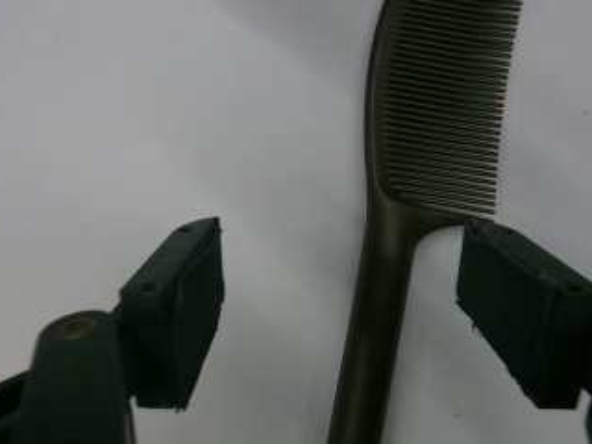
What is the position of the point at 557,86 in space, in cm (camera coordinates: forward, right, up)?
(14.6, 9.8, 5.1)

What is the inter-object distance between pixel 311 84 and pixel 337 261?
0.070m

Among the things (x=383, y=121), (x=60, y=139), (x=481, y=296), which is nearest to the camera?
(x=481, y=296)

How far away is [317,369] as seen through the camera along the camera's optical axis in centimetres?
15.5

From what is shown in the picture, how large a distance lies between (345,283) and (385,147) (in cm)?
5.3

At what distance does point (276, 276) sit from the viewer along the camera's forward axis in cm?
15.7

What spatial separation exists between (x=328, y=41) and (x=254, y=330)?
0.117m

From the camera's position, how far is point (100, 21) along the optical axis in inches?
6.62

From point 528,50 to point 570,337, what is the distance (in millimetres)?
124

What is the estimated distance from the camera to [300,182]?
0.157 meters

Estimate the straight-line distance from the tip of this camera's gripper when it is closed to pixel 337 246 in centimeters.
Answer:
4.3

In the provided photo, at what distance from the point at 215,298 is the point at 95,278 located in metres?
0.096

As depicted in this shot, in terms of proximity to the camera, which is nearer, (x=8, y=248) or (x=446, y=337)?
(x=446, y=337)

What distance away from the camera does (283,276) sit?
0.514 ft

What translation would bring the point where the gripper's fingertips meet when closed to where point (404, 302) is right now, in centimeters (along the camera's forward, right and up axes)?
(3.2, 2.7, -2.3)

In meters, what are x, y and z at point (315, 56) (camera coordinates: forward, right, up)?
(0.157, 0.008, 0.065)

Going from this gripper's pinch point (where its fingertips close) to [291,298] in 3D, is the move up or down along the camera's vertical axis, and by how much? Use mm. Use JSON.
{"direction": "down", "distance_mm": 23}

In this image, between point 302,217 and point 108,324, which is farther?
point 302,217

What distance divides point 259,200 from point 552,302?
111 millimetres

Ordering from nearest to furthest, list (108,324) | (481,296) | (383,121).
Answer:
(108,324)
(481,296)
(383,121)

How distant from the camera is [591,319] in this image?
65 millimetres

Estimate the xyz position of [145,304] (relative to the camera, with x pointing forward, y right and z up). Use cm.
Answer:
(6.6, -2.4, -1.3)

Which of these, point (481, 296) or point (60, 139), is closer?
point (481, 296)

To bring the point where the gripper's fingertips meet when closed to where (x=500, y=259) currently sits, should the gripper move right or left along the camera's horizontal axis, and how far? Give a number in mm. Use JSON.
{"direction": "right", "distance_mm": 30}

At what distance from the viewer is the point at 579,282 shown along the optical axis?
68mm

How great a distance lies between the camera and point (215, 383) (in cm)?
15.9

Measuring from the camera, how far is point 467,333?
148 mm
